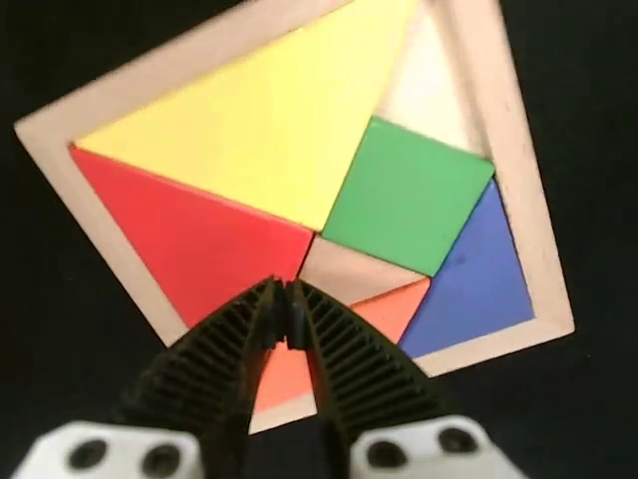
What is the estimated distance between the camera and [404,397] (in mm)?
87

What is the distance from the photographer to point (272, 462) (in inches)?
6.71

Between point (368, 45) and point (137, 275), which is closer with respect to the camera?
point (368, 45)

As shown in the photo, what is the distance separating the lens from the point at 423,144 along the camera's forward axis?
118 millimetres

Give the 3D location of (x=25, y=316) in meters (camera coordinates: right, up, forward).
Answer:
(-0.093, -0.027, 0.146)

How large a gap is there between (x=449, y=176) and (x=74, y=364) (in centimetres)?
13.5

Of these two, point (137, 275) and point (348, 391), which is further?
point (137, 275)

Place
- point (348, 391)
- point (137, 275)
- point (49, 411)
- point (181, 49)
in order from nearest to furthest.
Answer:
point (348, 391)
point (181, 49)
point (137, 275)
point (49, 411)

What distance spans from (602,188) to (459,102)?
0.052m

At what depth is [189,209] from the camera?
12.4 cm

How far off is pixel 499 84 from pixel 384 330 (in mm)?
76

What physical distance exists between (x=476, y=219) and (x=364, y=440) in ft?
0.246

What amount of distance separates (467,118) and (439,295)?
0.170ft

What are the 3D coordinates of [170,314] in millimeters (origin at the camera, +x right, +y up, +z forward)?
(-44, -25, 139)

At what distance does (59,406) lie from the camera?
0.525 feet

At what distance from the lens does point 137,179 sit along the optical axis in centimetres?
12.1

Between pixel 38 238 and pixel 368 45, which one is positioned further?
pixel 38 238

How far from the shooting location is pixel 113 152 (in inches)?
4.67

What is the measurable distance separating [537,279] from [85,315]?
0.461 ft

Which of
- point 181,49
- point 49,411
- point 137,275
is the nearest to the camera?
point 181,49

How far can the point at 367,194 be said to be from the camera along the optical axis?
0.403ft

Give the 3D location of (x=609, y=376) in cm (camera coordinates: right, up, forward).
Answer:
(10.3, -4.9, 15.7)

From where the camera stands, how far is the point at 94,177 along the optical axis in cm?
12.1
